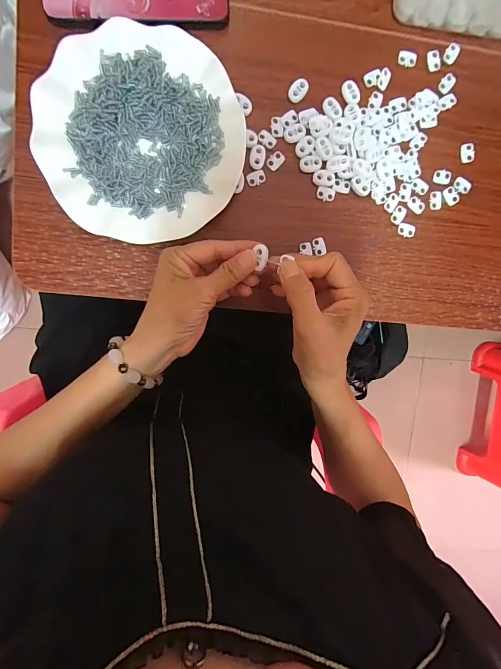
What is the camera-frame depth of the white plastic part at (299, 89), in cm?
32.7
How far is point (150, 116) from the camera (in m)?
0.30
